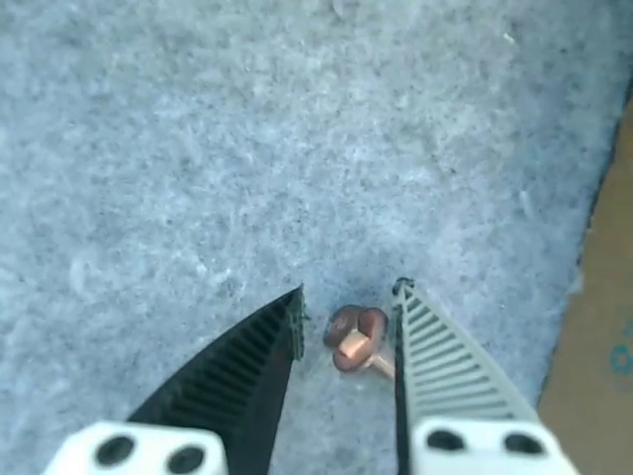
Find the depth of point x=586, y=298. 130 millimeters
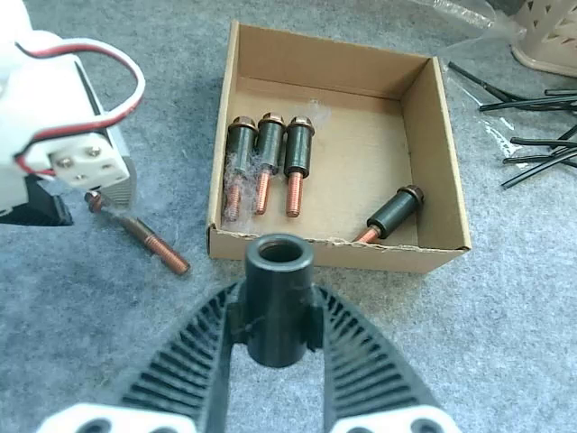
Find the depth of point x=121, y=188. 192 millimeters
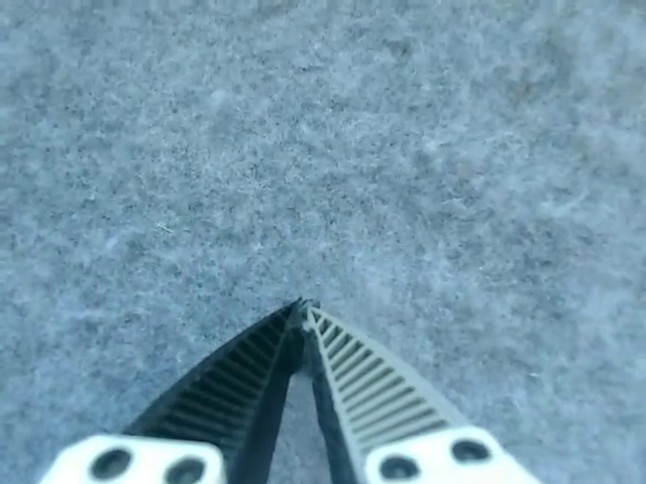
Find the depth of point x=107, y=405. 143 millimeters
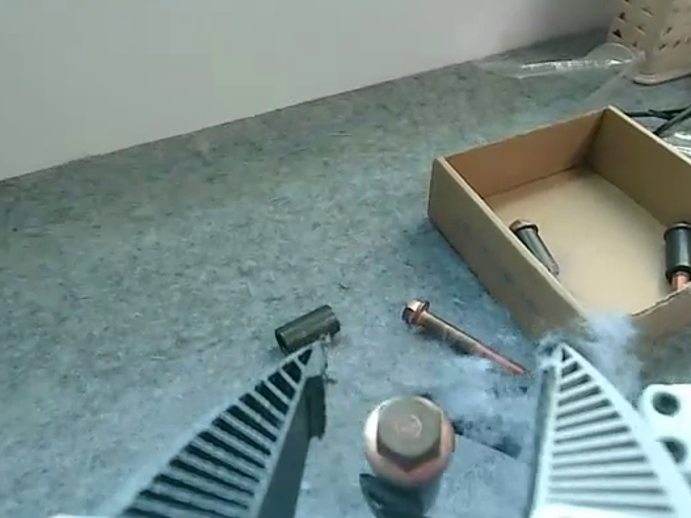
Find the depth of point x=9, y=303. 368 millimeters
